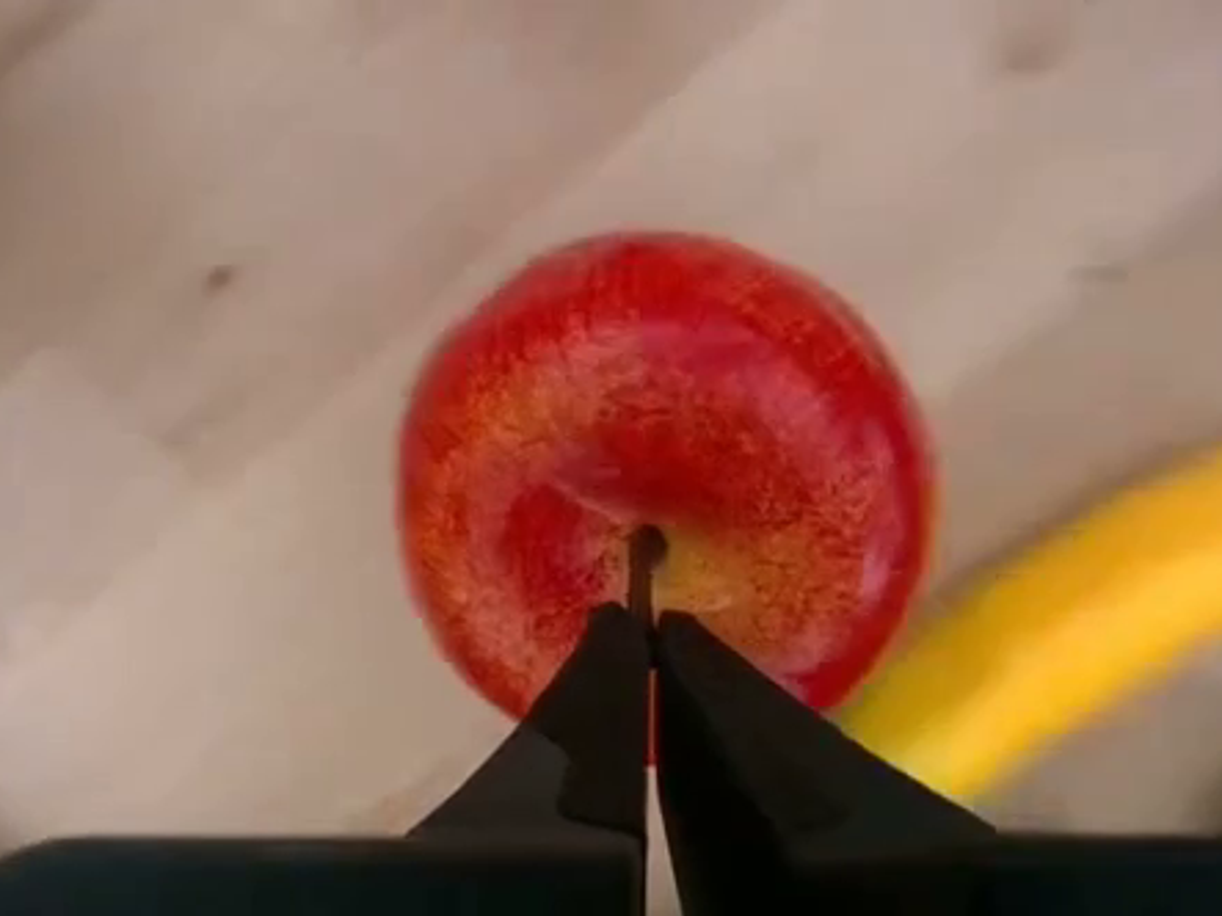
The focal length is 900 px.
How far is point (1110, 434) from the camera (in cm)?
21.1
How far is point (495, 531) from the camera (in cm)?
11.0
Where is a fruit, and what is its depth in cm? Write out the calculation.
Position in the image: (660, 390)
Edge pixels: (402, 481), (926, 462)
Span in pixels = √((926 − 402)² + (481 − 462)²) = 524 px
True span ≈ 6.6 cm
Depth = focal length × true span / span in pixels = 900 × 6.6 / 524 = 11.3 cm
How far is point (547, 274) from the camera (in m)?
0.111
